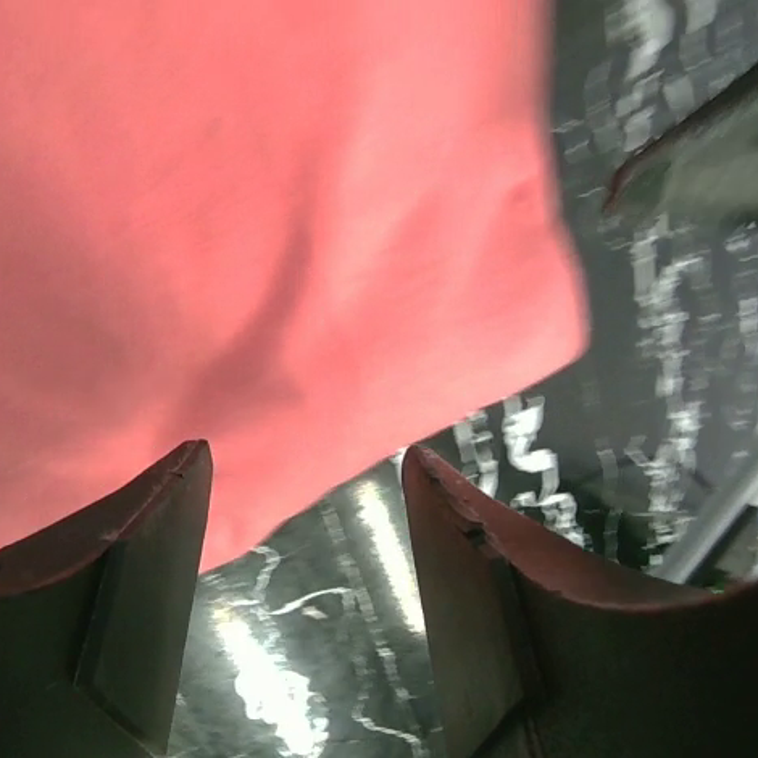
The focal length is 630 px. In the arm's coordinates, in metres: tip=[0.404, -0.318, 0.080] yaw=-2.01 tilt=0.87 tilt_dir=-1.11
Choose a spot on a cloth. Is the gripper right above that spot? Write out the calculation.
Cloth: at (112, 224)
Spot straight below the gripper: (227, 419)
Offset right in the image ≈ -0.029 m
Offset up in the image ≈ 0.054 m
Image right, in the arm's axes = (cos(yaw), sin(yaw)) = (cos(-2.01), sin(-2.01)) = (-0.425, -0.905)
Image up, in the arm's axes = (-sin(yaw), cos(yaw)) = (0.905, -0.425)
Move = offset right * image right + offset up * image up = -0.029 * (-0.425, -0.905) + 0.054 * (0.905, -0.425) = (0.061, 0.003) m
Target = tip + move = (0.404, -0.318) + (0.061, 0.003) = (0.465, -0.315) m
Length of the move = sqrt(0.061^2 + 0.003^2) = 0.061 m
Lined up (within 0.02 m)? 0.061 >= 0.02, so no
